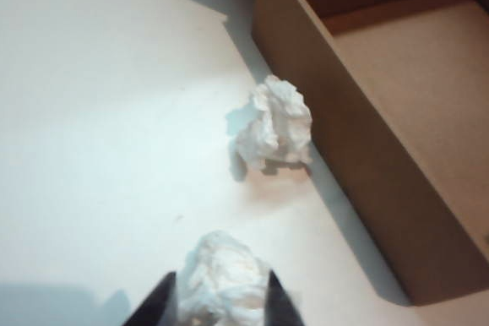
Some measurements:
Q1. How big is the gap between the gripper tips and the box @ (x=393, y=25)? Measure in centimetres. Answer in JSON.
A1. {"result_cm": 24.4}

